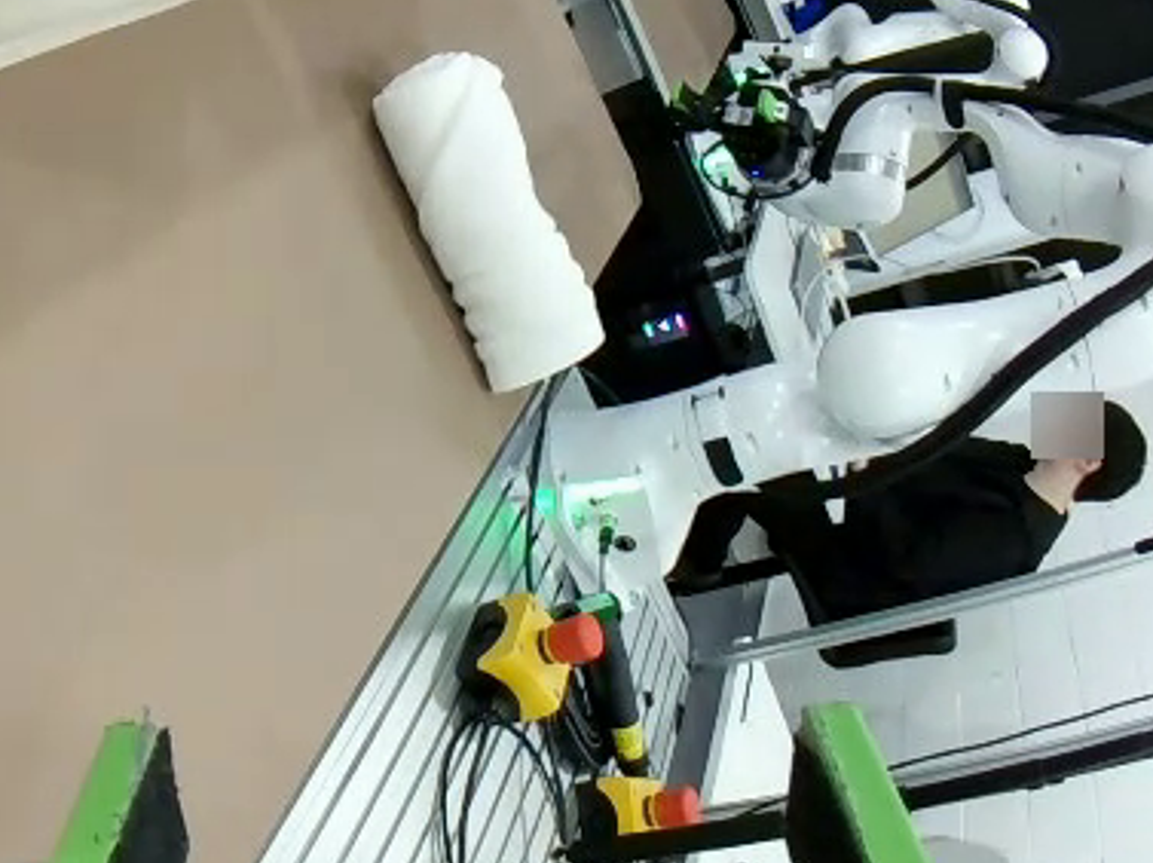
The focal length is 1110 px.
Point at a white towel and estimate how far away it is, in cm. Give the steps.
Position in the image: (487, 218)
Opposite edges: (424, 63), (553, 374)
Size in pixels = √((553 − 424)² + (374 − 63)²) = 337 px
True size ≈ 20.7 cm
Distance = focal length × true size / size in pixels = 1110 × 20.7 / 337 = 68.2 cm
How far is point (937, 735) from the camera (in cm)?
307.3
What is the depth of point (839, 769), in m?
0.122
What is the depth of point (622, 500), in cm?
108.2
